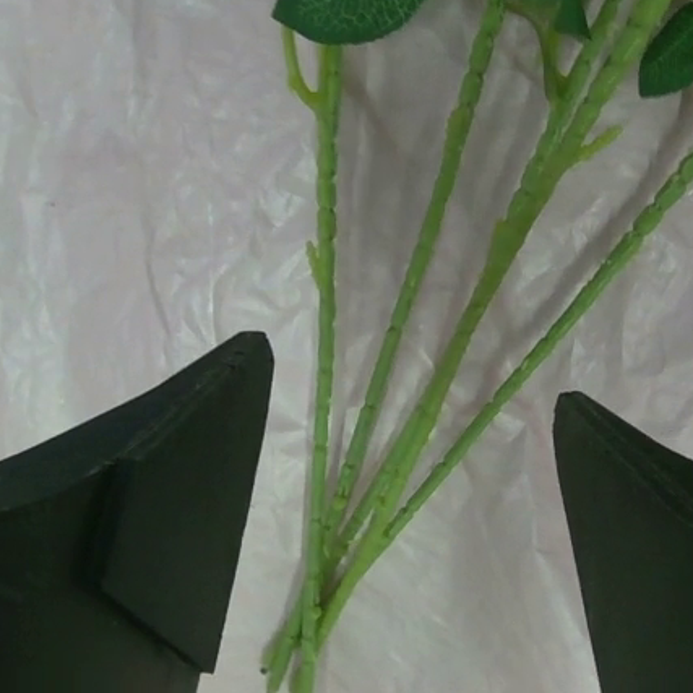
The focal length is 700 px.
How far away from the fingertips is the paper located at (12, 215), in cm? 15.5
